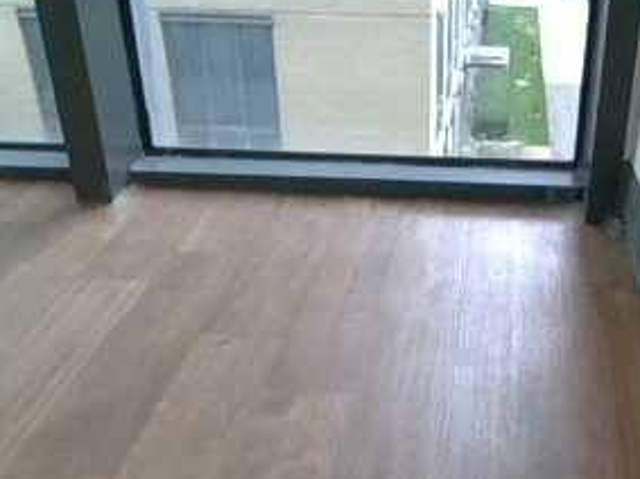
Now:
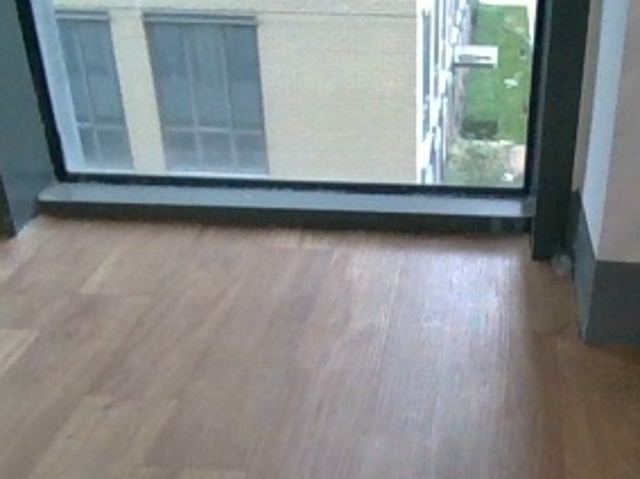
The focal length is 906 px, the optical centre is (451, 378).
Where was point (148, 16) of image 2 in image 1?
[165, 16]
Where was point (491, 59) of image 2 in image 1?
[503, 60]
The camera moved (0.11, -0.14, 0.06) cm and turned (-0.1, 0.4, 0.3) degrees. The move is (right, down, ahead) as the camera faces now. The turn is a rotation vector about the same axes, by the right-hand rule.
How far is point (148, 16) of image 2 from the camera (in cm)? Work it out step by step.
Match in image 1: (165, 16)
Lens distortion: small
Without the rotation = (165, 16) rotated by (0.1, -0.4, -0.3) degrees = (156, 15)
Parallax in x = 156 - 148 = 8 px, too small to triangulate
Estimated depth ≈ 149.8 cm
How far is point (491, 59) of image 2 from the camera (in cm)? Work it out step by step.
Match in image 1: (503, 60)
Lens distortion: small
Without the rotation = (503, 60) rotated by (0.1, -0.4, -0.3) degrees = (495, 58)
Parallax in x = 495 - 491 = 4 px, too small to triangulate
Estimated depth ≈ 149.3 cm
